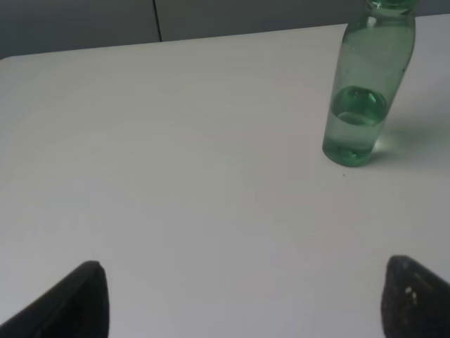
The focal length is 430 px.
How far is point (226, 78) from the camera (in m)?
0.605
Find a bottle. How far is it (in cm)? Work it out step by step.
Position in the image: (377, 47)
Endpoints: (335, 73), (398, 86)
Size in pixels = √((398 − 335)² + (86 − 73)²) = 64 px
Physical size ≈ 6.0 cm
Depth = focal length × physical size / size in pixels = 430 × 6.0 / 64 = 40.3 cm
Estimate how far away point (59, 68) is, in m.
0.627
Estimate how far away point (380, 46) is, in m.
0.383
